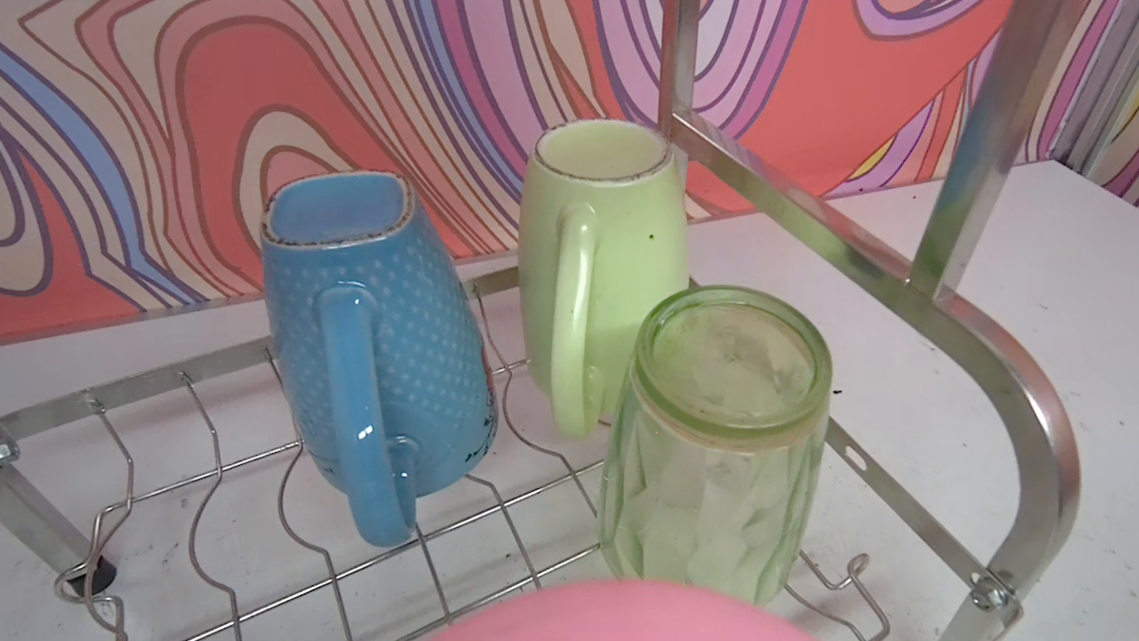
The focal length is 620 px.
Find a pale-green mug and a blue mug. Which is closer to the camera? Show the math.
Pale-green mug: at (601, 229), depth: about 24.0 cm
Blue mug: at (372, 321), depth: about 20.9 cm
Comparison: 20.9 < 24.0
Closer to the camera: blue mug
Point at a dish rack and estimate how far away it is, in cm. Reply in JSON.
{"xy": [916, 295], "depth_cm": 20.2}
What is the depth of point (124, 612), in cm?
27.9
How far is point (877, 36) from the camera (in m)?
0.526
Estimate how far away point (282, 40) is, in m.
0.386
